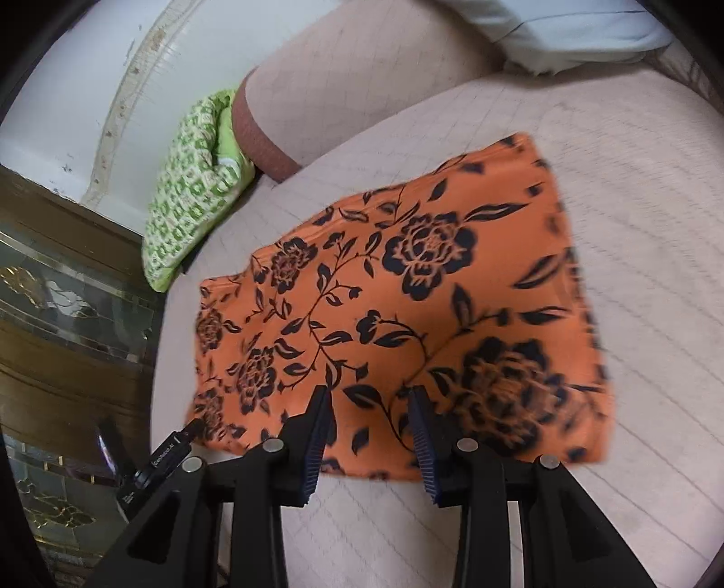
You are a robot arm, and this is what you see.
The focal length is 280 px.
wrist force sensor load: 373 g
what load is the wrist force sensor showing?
The wrist force sensor reads 373 g.
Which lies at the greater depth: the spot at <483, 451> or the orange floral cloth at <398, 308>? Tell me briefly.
My answer is the orange floral cloth at <398, 308>.
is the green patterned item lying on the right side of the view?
No, it's at the upper left
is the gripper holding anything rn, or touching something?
It doesn't look like it's holding anything; the jaws are open over the patterned cloth, though I can't tell if the tips are touching it.
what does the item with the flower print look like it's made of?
Woven fabric, maybe cotton
